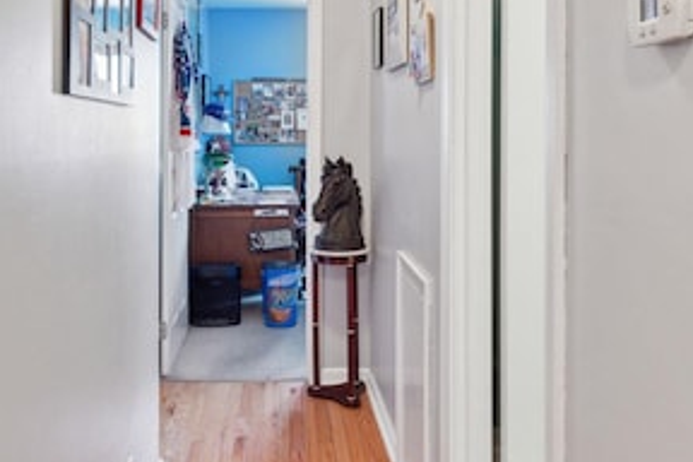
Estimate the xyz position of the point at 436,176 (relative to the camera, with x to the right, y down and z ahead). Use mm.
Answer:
(251, -161, 2186)

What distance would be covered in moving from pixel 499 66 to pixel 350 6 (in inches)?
72.4

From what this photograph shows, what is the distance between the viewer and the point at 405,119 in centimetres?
271

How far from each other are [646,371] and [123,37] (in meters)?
1.52

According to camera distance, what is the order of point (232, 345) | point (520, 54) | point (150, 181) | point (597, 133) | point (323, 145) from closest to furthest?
point (597, 133) → point (520, 54) → point (150, 181) → point (323, 145) → point (232, 345)

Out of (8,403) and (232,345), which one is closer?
(8,403)

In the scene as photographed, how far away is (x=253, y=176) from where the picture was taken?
664 centimetres

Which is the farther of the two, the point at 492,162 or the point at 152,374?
the point at 152,374

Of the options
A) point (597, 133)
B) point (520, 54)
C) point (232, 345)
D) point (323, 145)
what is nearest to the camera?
point (597, 133)

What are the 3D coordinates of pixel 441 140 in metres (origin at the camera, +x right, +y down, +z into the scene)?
(0.25, -0.25, 2.06)

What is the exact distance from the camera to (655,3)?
0.87 m

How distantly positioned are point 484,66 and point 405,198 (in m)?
0.89

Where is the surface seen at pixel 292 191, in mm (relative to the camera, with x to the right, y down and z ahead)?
(-462, -343, 6246)

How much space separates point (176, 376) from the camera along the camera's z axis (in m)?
3.93

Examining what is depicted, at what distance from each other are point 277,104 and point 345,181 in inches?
132

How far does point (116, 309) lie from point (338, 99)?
1983 millimetres

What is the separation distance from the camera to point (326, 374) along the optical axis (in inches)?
152

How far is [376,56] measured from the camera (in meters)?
3.39

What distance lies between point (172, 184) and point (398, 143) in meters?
1.77

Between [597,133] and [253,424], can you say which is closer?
[597,133]

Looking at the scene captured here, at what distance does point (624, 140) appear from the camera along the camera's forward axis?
1017mm

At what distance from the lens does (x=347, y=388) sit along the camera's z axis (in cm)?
363

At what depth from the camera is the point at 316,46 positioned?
144 inches
